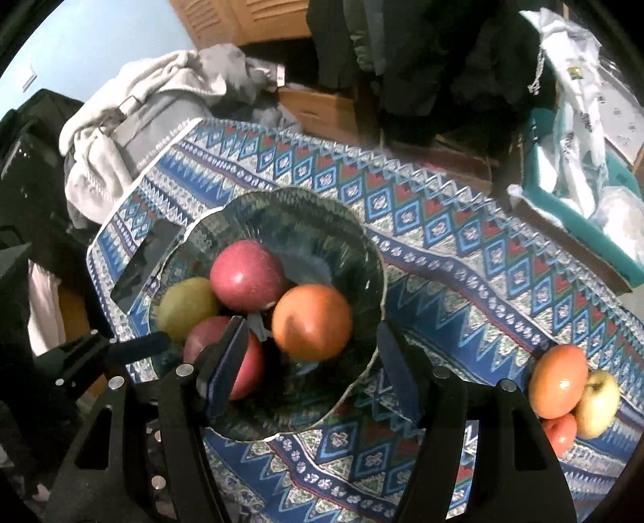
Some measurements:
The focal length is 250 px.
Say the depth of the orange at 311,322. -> 16.5 cm
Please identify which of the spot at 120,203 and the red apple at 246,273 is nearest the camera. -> the red apple at 246,273
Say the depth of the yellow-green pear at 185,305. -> 20.9 cm
